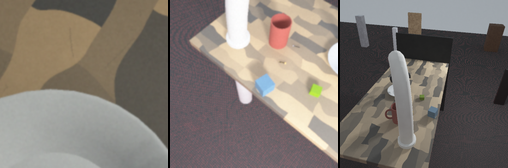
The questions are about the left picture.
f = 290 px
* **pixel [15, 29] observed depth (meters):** 0.208
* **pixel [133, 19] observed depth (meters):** 0.224
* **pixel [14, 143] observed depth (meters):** 0.174
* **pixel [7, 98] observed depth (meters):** 0.169
